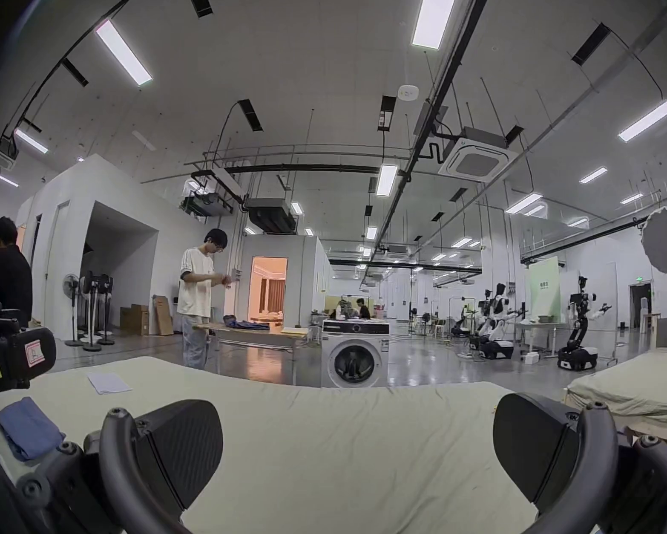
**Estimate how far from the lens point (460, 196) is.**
approx. 8.01 meters

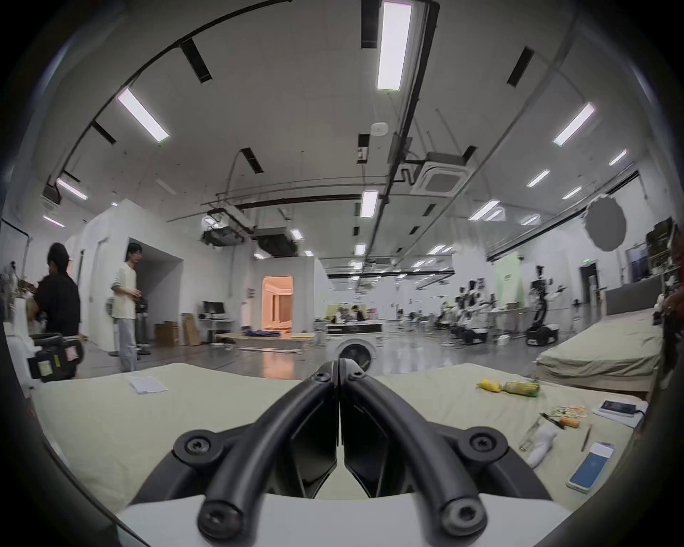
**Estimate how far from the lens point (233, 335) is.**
approx. 1.89 meters

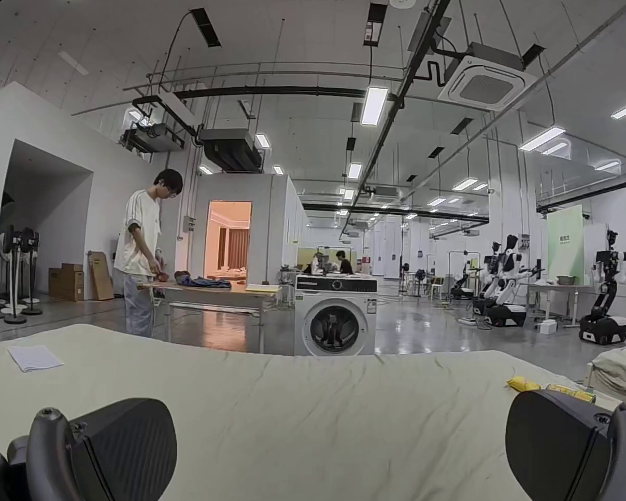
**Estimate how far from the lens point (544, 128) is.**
approx. 6.37 meters

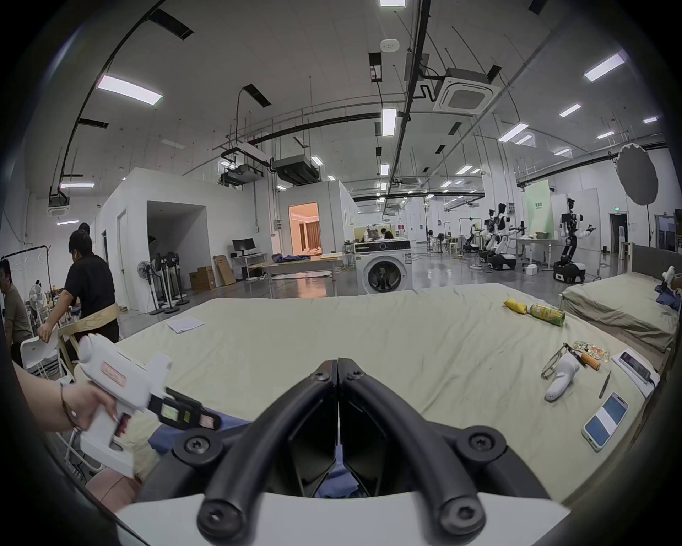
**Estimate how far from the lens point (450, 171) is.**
approx. 7.45 meters

